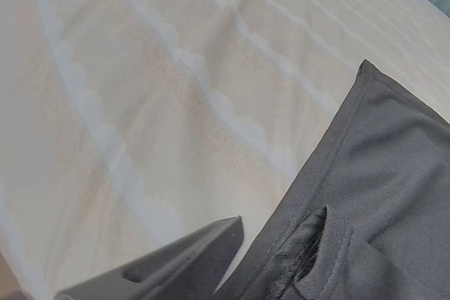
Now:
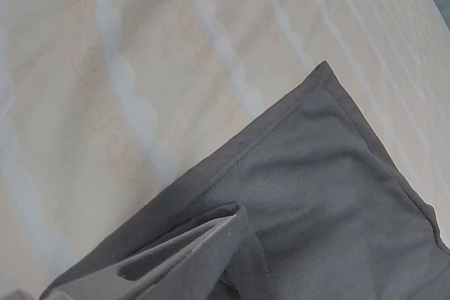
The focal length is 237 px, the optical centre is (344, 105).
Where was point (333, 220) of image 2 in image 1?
[428, 179]
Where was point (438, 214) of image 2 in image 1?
out of view
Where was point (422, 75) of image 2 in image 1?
[440, 54]
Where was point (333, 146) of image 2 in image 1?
[402, 121]
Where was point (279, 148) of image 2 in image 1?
[363, 131]
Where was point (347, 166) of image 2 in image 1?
[419, 135]
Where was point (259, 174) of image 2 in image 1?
[358, 153]
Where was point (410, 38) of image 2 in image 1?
[416, 28]
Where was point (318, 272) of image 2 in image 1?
[435, 224]
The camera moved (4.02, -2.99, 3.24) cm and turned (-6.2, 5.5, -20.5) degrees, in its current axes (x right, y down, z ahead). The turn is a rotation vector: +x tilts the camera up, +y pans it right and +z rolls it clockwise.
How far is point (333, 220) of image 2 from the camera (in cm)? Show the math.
Match in image 1: (428, 179)
Lens distortion: too large to triangulate
Depth ≈ 17.8 cm
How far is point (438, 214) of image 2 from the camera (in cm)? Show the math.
Match in image 1: out of view, so can't triangulate
Depth ≈ 33.1 cm
